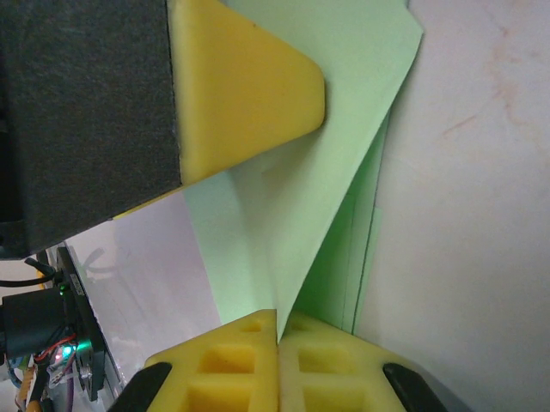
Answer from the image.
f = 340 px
How far does the point at x=356, y=81 lie from the point of view of this shot?
A. 147mm
B. 74mm
B.

Please report the distance between the lens and the point at x=283, y=370.
A. 188mm
B. 328mm
C. 108mm
D. 62mm
D.

Along the viewing direction, how far away is the point at x=227, y=223?
A. 123mm
B. 243mm
A.

How far does the point at x=329, y=229 lie from the point of view of this shot?
A. 84mm
B. 223mm
C. 51mm
D. 137mm
A.

